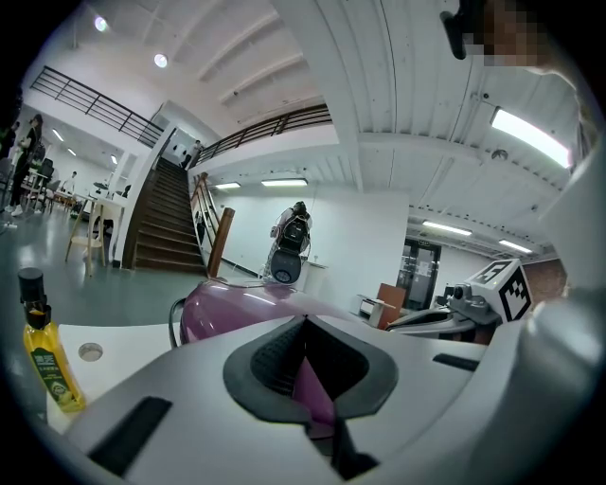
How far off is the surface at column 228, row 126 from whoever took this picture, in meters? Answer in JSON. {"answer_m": 5.17}
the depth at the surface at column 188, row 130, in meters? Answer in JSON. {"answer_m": 4.41}
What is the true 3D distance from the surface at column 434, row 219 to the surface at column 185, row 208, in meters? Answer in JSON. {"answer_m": 6.08}
